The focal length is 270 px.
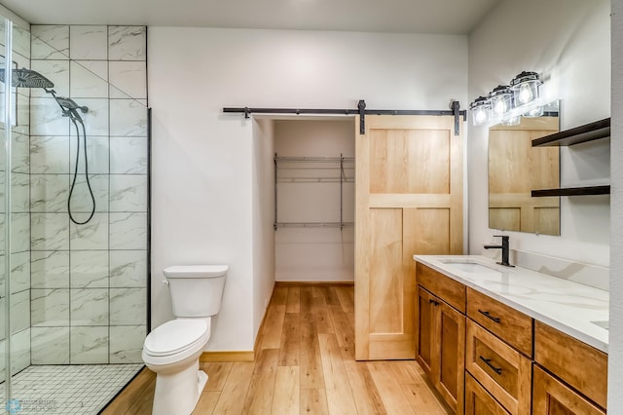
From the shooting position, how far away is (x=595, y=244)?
137cm

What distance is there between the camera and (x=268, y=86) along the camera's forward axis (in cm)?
232

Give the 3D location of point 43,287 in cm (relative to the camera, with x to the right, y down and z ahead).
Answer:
(-198, 59, 203)

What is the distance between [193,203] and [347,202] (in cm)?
255

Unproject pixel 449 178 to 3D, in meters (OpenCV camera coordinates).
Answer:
(1.18, -0.25, 2.36)

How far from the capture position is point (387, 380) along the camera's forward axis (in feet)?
6.71

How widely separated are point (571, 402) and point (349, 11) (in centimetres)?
252

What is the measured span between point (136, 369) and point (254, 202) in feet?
5.36

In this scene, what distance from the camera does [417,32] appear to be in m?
2.36

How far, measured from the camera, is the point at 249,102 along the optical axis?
2.31 metres

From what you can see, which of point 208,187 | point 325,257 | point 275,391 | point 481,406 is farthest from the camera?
point 325,257

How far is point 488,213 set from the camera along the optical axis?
214cm

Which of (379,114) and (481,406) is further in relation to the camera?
(379,114)

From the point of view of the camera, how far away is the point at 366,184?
2311 millimetres

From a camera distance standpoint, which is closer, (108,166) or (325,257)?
(108,166)

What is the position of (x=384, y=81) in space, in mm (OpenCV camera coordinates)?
(623, -1083, 2357)

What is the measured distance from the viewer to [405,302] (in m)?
2.33

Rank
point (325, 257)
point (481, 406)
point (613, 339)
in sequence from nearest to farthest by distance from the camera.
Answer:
point (613, 339)
point (481, 406)
point (325, 257)

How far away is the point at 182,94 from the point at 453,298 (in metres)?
2.52

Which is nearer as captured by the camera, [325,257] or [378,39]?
[378,39]

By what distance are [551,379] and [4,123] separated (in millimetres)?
2971

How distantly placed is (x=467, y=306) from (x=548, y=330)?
1.63 feet

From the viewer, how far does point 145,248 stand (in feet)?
7.48
